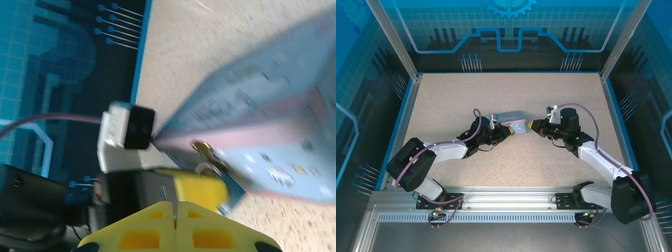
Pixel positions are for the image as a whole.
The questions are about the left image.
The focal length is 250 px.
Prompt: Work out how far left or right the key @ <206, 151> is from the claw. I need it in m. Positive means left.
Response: -0.025

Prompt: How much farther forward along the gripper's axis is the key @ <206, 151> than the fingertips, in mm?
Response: 100

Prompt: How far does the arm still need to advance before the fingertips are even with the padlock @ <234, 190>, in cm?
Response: 7.8

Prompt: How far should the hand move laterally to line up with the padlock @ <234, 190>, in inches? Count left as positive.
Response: -1.8

